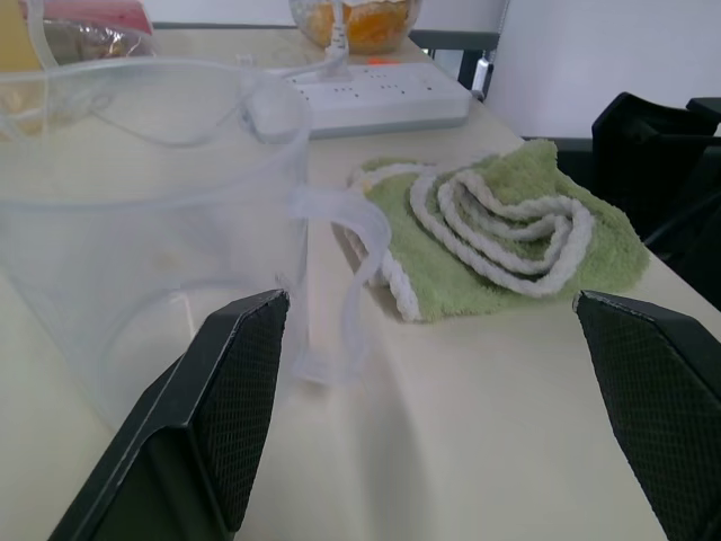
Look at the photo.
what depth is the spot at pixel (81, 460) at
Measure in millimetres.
148 millimetres
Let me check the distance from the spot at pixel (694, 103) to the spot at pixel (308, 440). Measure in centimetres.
82 centimetres
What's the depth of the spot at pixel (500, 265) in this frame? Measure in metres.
0.21 metres
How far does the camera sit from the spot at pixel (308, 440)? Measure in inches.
6 inches
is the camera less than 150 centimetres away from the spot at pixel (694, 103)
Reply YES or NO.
YES
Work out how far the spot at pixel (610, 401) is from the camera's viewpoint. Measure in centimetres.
8 centimetres
